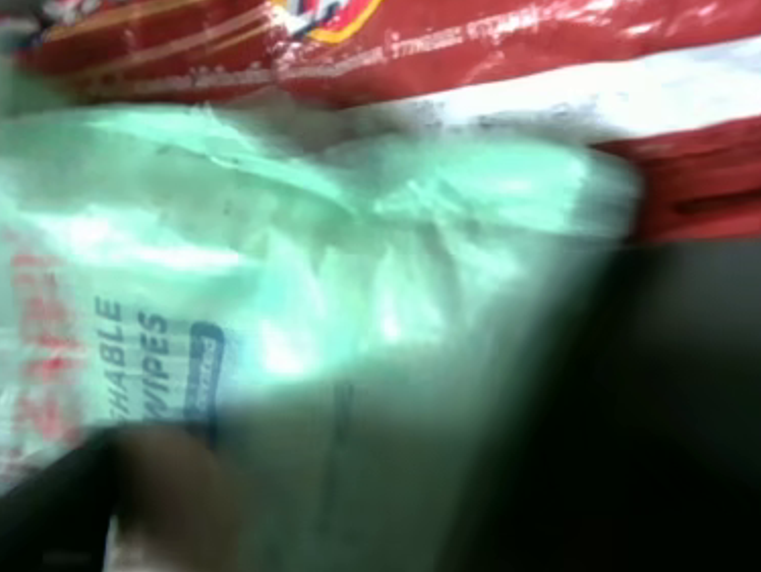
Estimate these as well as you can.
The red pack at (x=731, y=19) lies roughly 7.4 centimeters from the fingertips.
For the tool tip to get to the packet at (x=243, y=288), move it 1.5 centimeters left, 2.9 centimeters up and 0.1 centimeters forward.
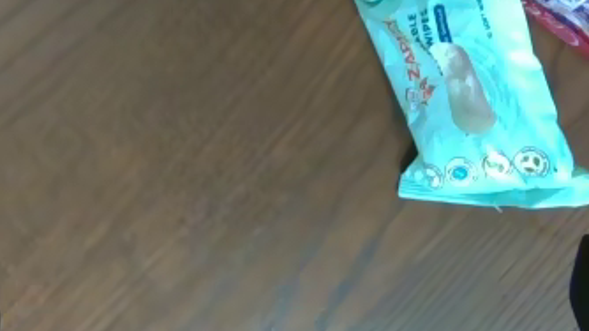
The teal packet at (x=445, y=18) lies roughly 18.7 centimeters from the fingertips.
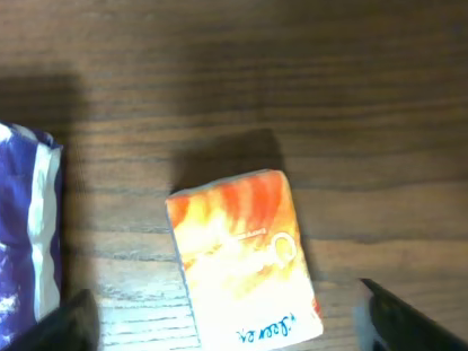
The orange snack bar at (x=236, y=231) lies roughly 4.9 centimeters from the fingertips.
